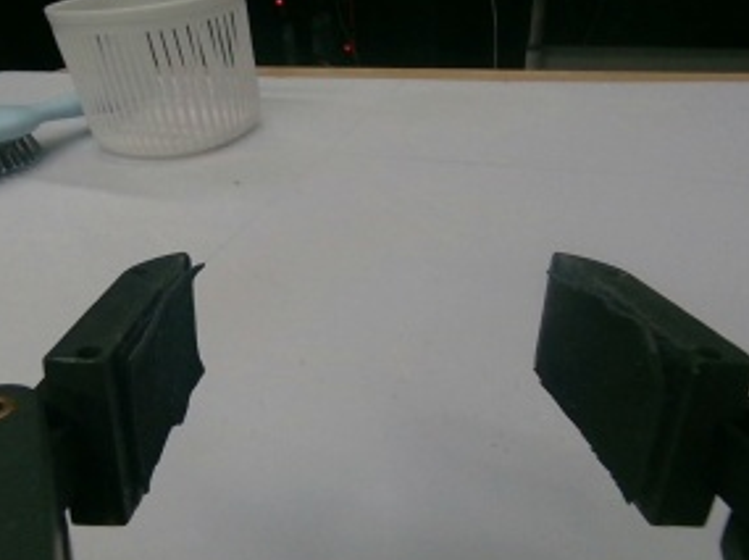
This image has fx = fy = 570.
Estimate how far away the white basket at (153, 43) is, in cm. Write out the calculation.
Real span ≈ 11.3 cm
Edge pixels: (72, 71), (249, 45)
Span in pixels = √((249 - 72)² + (71 - 45)²) = 179 px
Depth = focal length · real span / span in pixels = 570 · 11.3 / 179 = 36.0 cm
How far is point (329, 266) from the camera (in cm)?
25.2
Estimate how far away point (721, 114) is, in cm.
33.4
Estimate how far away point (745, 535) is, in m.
0.06
